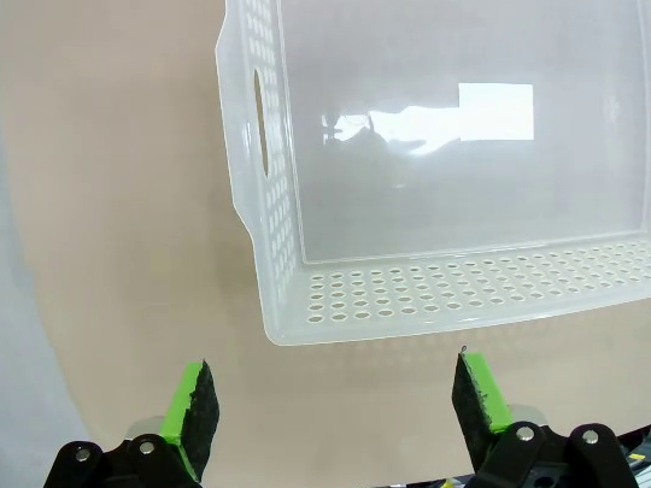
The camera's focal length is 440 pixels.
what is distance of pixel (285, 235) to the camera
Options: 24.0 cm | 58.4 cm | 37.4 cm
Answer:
24.0 cm
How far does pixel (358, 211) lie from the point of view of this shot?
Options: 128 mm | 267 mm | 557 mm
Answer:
267 mm
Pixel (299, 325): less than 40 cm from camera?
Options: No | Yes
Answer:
Yes
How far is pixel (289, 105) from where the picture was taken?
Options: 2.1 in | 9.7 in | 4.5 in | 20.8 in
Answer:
9.7 in
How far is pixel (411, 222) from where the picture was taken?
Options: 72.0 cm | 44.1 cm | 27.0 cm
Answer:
27.0 cm
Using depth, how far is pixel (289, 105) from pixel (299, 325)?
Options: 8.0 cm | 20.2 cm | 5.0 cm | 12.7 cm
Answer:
12.7 cm
